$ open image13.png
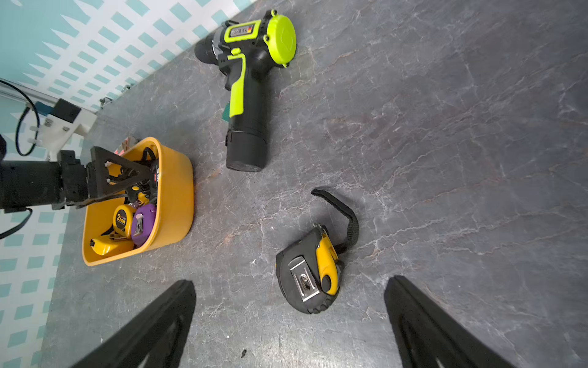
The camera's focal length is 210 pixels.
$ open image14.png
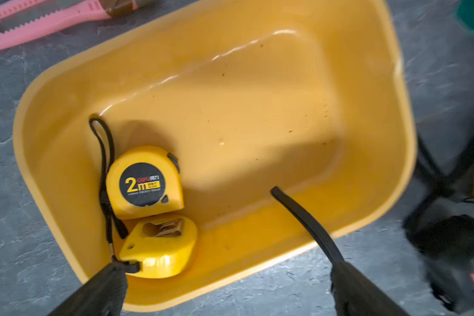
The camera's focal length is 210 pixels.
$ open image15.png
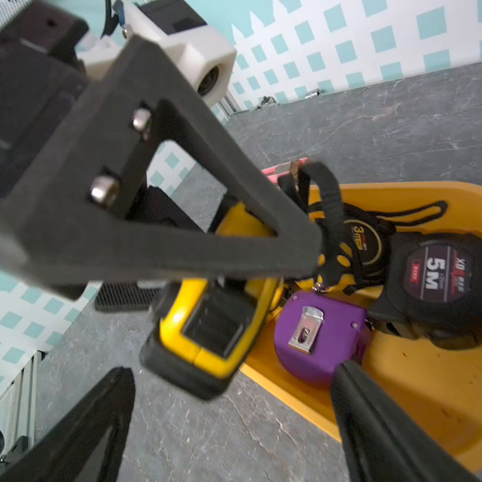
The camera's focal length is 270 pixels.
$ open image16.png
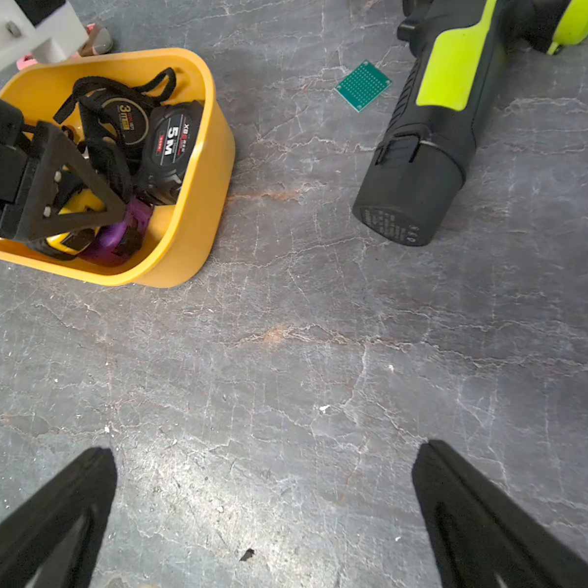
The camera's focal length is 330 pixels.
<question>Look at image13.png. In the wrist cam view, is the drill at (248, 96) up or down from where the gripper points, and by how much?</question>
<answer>Up: 0.058 meters.</answer>
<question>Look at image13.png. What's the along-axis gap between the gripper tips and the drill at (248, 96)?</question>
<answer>About 0.212 meters.</answer>
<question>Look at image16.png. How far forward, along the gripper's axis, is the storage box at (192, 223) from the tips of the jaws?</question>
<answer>About 0.153 meters.</answer>
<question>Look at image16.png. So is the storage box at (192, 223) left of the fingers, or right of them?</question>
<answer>Left.</answer>
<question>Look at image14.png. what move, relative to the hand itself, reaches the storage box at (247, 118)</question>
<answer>Right: 0.023 meters, then up: 0.027 meters, then forward: 0.132 meters.</answer>
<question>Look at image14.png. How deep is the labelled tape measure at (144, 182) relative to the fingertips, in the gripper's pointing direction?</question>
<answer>About 0.087 meters.</answer>
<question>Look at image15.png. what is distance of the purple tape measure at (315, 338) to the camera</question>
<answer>About 0.210 meters.</answer>
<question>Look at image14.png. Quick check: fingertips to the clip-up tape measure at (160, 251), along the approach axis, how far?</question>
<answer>About 0.048 meters.</answer>
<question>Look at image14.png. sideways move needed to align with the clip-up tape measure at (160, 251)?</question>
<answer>Left: 0.045 meters.</answer>
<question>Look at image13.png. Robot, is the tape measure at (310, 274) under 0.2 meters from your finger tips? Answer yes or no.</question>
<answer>Yes.</answer>
